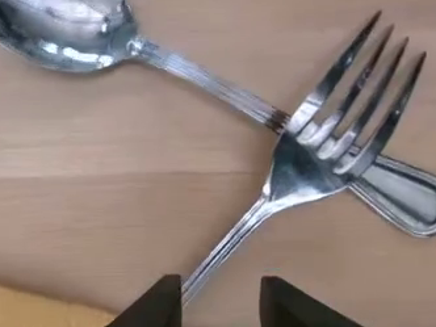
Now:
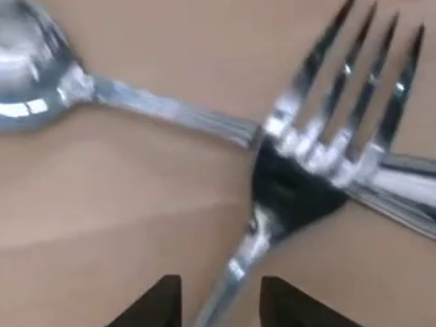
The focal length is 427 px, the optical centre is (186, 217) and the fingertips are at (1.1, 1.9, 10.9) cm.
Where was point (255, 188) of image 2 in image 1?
[272, 164]
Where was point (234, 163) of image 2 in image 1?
[252, 136]
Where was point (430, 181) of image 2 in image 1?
[404, 181]
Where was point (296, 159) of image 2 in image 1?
[310, 147]
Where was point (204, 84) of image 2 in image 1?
[239, 64]
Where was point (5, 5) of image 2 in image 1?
out of view
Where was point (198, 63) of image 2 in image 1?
[238, 45]
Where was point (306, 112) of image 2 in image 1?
[325, 110]
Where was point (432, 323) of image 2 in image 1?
[380, 290]
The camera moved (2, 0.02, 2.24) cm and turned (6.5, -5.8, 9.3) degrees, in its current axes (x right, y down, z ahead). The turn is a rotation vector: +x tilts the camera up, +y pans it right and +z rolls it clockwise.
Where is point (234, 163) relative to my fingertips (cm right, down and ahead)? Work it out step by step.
Match in image 1: (252, 136)
Lens distortion: small
Corrected for the turn = (252, 136) rotated by (-6.5, 5.8, -9.3) degrees = (285, 171)
Parallax in x = 285 - 234 = 51 px
Pixels from centre = 285 - 186 = 99 px
Depth = (focal length * move right - pixels from centre * move ahead) / parallax = (427 * 2 - 99 * 2.24) / 51 = (854 - 221.76) / 51 = 632.24 / 51 = 12.4 cm
Right of the camera = (x - centre x) * depth / focal length = (234 - 186) * 12.4 / 427 = 1.4 cm
Down from the camera = (y - centre y) * depth / focal length = (163 - 217) * 12.4 / 427 = -1.6 cm
Offset = (right, down, depth) - fingertips = (1.4, -1.6, 12.4) - (1.1, 1.9, 10.9) = (0.3, -3.5, 1.5) cm
Between the fingers? no
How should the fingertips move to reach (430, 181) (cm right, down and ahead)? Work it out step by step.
Match in image 1: (404, 181)
Lens distortion: small
Corrected for the turn = (404, 181) rotated by (-6.5, 5.8, -9.3) degrees = (454, 189)
Parallax in x = 454 - 430 = 24 px
Pixels from centre = 454 - 186 = 268 px
Depth = (focal length * move right - pixels from centre * move ahead) / parallax = (427 * 2 - 268 * 2.24) / 24 = (854 - 600.32) / 24 = 253.68 / 24 = 10.6 cm
Right of the camera = (x - centre x) * depth / focal length = (430 - 186) * 10.6 / 427 = 6.1 cm
Down from the camera = (y - centre y) * depth / focal length = (181 - 217) * 10.6 / 427 = -0.9 cm
Offset = (right, down, depth) - fingertips = (6.1, -0.9, 10.6) - (1.1, 1.9, 10.9) = (5.0, -2.8, -0.3) cm
Between the fingers? no
